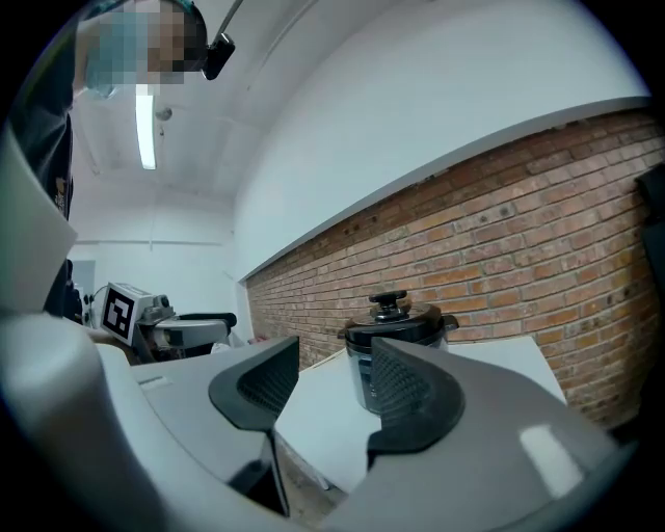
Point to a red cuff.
can't see any red cuff
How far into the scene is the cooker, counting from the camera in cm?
27.6
